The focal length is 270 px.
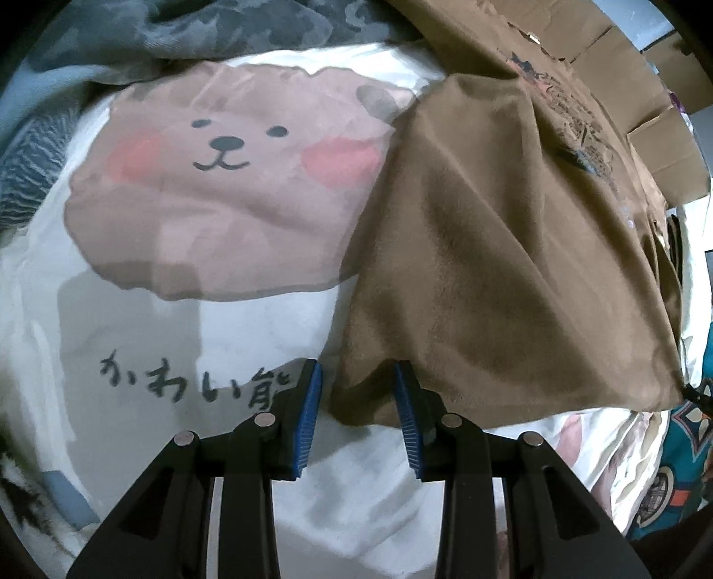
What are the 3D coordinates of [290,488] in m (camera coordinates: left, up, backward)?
(0.033, -0.098, -0.112)

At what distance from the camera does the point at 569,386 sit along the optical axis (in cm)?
12.9

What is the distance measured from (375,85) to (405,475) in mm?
242

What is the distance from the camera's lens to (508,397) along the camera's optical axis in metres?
0.13

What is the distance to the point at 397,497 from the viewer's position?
0.412 ft

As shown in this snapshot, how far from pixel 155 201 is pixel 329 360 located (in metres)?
0.12

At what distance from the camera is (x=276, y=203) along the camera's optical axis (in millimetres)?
122

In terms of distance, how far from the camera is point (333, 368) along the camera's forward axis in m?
0.12

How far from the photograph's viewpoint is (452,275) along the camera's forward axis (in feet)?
0.41

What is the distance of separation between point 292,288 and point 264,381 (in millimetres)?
43

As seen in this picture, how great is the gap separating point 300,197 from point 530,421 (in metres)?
0.18

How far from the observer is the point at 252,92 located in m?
0.12

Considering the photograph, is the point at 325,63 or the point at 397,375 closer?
the point at 397,375

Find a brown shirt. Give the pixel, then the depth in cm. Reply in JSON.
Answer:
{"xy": [468, 267], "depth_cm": 12.4}

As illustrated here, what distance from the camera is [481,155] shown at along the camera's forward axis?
5.27 inches

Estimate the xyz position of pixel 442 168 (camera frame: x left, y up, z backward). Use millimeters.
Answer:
(-44, 66, -125)
